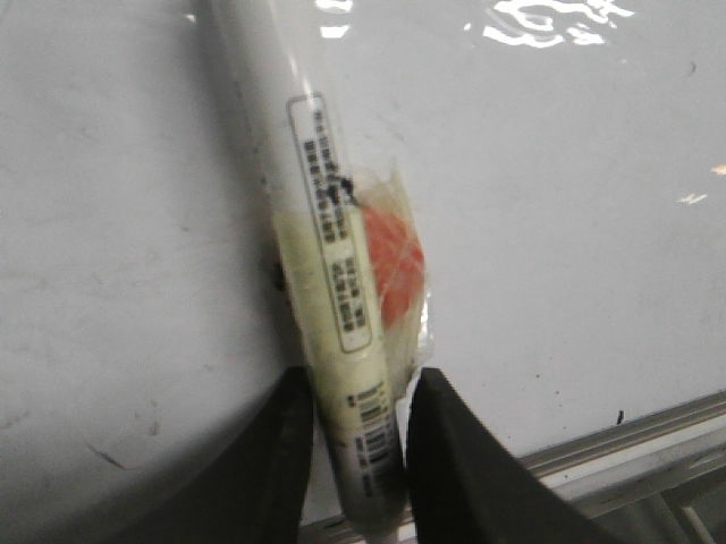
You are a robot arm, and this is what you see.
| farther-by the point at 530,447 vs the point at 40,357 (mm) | 55 |
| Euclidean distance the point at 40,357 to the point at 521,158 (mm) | 109 |
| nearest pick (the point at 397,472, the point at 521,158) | point at 397,472 |
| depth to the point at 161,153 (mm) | 104 |
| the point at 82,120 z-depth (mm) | 97 |
